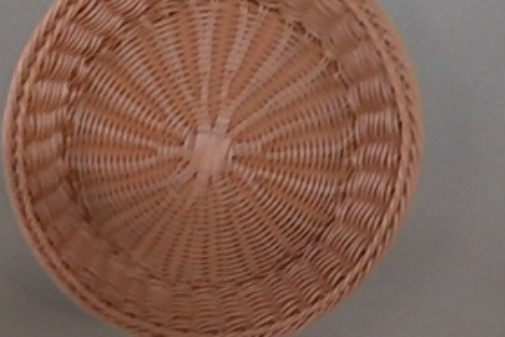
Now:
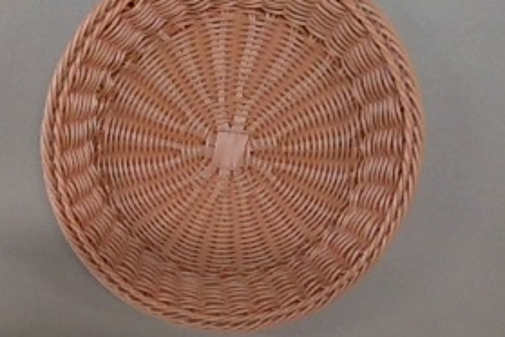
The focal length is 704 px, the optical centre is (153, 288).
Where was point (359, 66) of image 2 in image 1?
[356, 71]
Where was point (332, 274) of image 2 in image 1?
[311, 295]
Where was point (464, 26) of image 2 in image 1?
[473, 35]
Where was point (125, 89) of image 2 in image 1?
[100, 78]
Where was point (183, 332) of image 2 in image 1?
out of view
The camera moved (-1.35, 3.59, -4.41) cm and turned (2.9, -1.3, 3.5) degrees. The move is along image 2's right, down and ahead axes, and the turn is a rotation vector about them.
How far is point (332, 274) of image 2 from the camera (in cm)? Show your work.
Match in image 1: (311, 295)
Lens distortion: small
Corrected for the turn = (311, 295) rotated by (-2.9, 1.3, -3.5) degrees = (329, 321)
Shift in y = 321 - 274 = 47 px
Pixels from centre = 321 - 288 = 33 px
Depth = (focal length * move down - pixels from centre * move ahead) / shift = (704 * 3.59 - 33 * (-4.41)) / 47 = (2527.36 - (-145.53)) / 47 = 2672.89 / 47 = 56.9 cm
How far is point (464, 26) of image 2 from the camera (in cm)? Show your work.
Match in image 1: (473, 35)
Lens distortion: small
Corrected for the turn = (473, 35) rotated by (-2.9, 1.3, -3.5) degrees = (472, 53)
Shift in y = 53 - 26 = 27 px
Pixels from centre = 53 - 288 = -235 px
Depth = (focal length * move down - pixels from centre * move ahead) / shift = (704 * 3.59 - (-235) * (-4.41)) / 27 = (2527.36 - 1036.35) / 27 = 1491.01 / 27 = 55.2 cm
